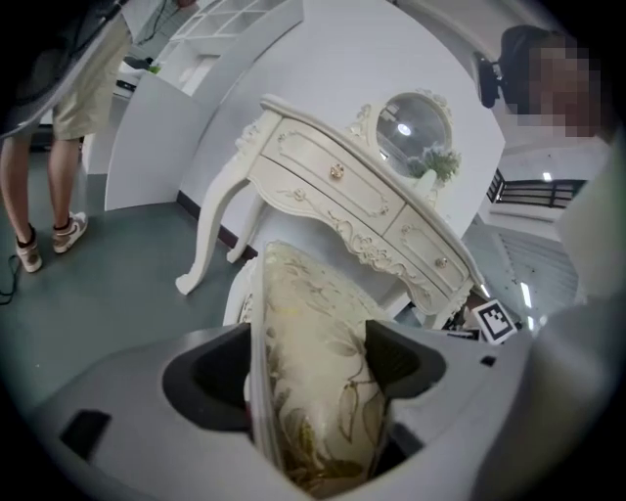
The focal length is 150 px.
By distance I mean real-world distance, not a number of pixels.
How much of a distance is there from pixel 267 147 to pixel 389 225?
1.270 feet

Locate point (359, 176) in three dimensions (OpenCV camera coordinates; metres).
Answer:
(0.119, -0.183, 0.339)

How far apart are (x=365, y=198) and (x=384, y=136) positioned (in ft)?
1.938

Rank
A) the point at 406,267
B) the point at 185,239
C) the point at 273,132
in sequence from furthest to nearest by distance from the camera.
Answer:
1. the point at 185,239
2. the point at 406,267
3. the point at 273,132

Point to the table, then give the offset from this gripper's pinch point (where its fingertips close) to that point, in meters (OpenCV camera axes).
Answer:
[342, 191], offset (0.068, -0.198, 0.240)

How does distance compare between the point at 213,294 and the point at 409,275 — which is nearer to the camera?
the point at 409,275

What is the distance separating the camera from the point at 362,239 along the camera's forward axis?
1.263 feet

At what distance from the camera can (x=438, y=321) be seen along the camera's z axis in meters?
0.435

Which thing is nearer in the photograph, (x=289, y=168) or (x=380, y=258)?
(x=289, y=168)

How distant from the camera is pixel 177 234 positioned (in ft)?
2.293

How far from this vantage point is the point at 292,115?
0.292 m

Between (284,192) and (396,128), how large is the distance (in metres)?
0.779

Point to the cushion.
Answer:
(314,372)

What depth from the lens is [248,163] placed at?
349 mm

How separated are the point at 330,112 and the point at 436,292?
0.962 metres

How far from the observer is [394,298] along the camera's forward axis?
787 mm

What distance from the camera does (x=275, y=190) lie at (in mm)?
346

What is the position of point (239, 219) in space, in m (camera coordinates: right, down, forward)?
(-0.475, -0.193, 0.896)

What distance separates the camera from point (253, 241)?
3.015 ft
